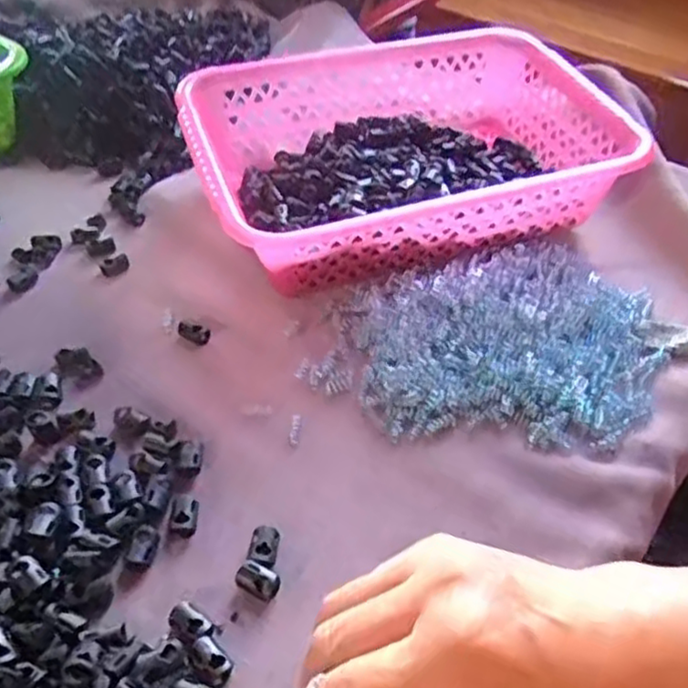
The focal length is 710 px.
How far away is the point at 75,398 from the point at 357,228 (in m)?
0.199

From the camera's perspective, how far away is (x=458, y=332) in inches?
17.44

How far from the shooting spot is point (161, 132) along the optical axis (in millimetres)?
609

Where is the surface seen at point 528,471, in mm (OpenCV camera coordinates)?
(104, 72, 394)

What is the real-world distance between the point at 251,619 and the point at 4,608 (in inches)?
4.40

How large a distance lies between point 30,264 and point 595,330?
1.291 ft

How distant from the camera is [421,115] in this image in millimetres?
629

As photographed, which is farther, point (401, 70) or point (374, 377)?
point (401, 70)

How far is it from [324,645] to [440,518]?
0.150 m

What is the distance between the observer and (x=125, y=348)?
1.508ft

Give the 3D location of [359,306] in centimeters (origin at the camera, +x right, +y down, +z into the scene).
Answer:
(1.0, -2.5, 48.0)

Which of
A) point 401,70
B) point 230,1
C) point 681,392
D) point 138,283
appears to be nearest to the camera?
point 681,392

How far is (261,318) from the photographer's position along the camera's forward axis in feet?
1.545

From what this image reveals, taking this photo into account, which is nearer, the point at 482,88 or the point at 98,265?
the point at 98,265

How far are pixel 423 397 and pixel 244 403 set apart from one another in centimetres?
10.7

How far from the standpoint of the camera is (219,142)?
0.583 meters

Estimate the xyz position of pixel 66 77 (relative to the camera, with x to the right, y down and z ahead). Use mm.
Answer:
(-239, -229, 624)

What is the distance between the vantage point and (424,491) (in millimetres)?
383

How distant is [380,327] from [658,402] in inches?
7.00

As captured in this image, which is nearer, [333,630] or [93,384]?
[333,630]

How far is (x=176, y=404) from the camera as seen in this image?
421mm

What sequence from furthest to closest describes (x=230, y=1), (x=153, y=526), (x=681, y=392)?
1. (x=230, y=1)
2. (x=681, y=392)
3. (x=153, y=526)

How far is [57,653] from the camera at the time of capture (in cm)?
31.2
